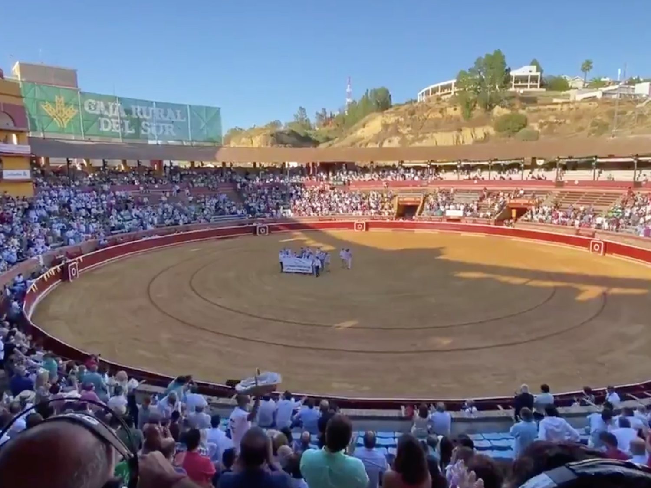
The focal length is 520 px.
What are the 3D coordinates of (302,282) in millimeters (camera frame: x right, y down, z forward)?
(-1004, 1683, 22734)

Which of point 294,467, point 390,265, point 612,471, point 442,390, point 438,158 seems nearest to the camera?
point 612,471

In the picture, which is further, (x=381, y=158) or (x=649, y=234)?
(x=381, y=158)

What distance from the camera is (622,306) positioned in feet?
59.4

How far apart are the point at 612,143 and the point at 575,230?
1041 centimetres

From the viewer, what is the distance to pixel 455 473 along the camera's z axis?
12.6 feet

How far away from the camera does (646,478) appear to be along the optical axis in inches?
49.0

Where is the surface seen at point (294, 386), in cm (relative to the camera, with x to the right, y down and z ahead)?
(-73, 343, 1239)

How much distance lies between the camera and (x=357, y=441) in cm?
802

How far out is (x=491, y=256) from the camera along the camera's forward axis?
2828 centimetres

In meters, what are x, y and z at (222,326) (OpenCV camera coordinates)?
(-3.37, 2.70, 16.88)

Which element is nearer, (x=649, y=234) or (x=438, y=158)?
(x=649, y=234)

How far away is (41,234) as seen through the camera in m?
27.5

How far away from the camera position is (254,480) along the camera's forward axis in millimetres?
3035

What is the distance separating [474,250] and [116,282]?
64.9ft

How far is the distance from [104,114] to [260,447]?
4613cm

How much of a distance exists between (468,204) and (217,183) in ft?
72.4

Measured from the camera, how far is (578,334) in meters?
15.4

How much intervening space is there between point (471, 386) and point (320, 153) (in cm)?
4050

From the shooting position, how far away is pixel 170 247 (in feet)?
109

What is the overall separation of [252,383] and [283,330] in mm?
5677

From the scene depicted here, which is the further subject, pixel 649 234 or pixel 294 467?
pixel 649 234

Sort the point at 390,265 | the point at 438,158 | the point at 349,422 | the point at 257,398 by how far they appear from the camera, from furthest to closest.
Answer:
the point at 438,158, the point at 390,265, the point at 257,398, the point at 349,422
